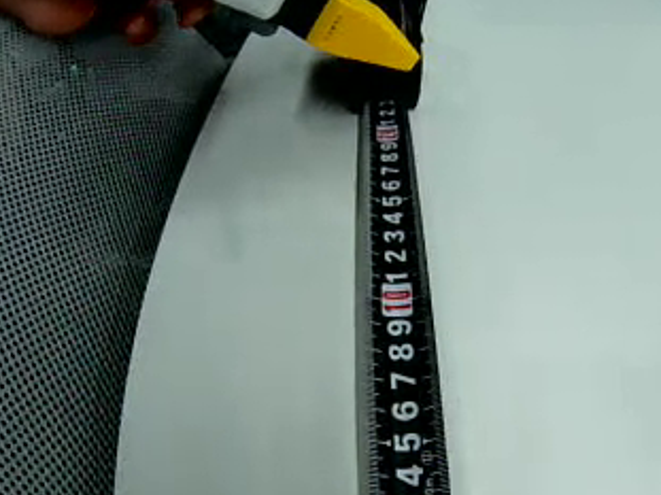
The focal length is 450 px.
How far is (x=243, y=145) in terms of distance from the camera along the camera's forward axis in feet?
0.83

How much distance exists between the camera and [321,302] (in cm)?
17.5

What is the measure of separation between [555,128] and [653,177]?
59 mm

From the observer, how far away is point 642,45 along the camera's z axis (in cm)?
28.2

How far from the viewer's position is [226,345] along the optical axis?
0.566 feet

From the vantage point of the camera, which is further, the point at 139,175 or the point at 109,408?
the point at 139,175

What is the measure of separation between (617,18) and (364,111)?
0.935 ft

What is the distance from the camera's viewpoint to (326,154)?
0.23 metres

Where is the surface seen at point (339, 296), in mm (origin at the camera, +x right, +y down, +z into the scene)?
(3, 19, 175)

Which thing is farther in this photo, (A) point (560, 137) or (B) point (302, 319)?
(A) point (560, 137)

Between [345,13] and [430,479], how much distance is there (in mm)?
193

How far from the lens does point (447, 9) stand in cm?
33.6

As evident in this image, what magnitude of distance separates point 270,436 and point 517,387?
3.45 inches

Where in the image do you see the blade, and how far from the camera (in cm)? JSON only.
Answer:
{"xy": [400, 351], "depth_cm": 13.5}

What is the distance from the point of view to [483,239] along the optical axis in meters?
0.18

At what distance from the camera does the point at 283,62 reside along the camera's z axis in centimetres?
31.4

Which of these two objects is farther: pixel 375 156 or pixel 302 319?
pixel 375 156

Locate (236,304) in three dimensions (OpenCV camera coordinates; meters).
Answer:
(-0.039, 0.022, 0.183)
